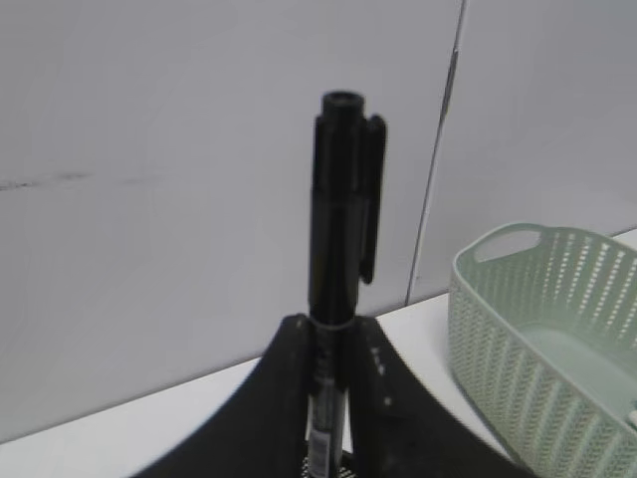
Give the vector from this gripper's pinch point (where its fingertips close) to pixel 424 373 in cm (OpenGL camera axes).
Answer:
(7.4, -7.5, -23.7)

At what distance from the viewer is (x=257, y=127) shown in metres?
0.279

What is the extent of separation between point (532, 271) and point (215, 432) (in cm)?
36.3

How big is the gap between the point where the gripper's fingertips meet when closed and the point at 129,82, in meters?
0.180

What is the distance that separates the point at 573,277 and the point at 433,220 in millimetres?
117

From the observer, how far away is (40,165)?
0.233m

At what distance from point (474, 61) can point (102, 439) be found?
33.8 centimetres

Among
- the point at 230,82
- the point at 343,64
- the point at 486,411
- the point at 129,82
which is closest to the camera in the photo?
the point at 129,82

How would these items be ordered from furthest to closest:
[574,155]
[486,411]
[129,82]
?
[574,155]
[486,411]
[129,82]

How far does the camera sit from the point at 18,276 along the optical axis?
25.3 cm

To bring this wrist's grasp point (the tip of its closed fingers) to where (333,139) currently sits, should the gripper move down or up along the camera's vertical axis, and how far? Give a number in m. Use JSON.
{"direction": "up", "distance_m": 0.049}

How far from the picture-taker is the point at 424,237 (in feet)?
1.314

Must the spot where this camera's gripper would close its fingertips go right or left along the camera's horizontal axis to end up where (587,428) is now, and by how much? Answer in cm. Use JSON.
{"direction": "right", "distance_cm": 12.7}

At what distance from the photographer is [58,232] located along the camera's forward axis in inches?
9.93

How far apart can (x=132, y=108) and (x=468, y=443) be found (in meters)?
0.223

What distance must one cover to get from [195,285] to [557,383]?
0.212 m

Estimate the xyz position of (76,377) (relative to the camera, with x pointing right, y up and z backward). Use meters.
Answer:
(-0.147, -0.095, -0.300)

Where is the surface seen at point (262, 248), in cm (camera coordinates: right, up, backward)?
(-3.7, -1.8, -32.4)

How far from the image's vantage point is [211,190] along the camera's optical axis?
28.4cm

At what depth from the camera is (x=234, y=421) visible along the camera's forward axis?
0.075 meters

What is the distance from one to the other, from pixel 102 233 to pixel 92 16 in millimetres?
109

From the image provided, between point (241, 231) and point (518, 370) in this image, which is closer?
point (518, 370)

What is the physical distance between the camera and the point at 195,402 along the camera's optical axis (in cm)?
32.4

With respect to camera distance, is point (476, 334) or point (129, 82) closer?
point (129, 82)

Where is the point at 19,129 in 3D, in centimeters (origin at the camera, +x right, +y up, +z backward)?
(-13.4, 4.1, -22.2)

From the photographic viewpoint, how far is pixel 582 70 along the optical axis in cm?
39.1
